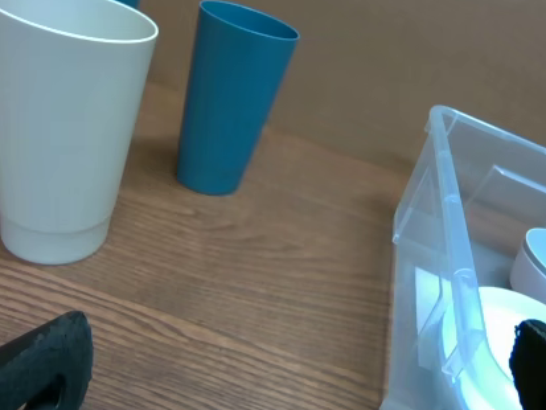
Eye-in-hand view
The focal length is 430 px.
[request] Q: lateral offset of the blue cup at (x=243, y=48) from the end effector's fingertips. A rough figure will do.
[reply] Probably 5 cm left.
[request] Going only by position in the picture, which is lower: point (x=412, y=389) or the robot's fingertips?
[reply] Point (x=412, y=389) is lower in the picture.
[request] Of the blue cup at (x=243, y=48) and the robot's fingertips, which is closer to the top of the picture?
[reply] The blue cup at (x=243, y=48) is nearer the top of the picture than the robot's fingertips.
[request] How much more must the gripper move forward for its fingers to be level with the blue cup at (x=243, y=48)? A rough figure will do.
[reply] 28 cm from the fingertips.
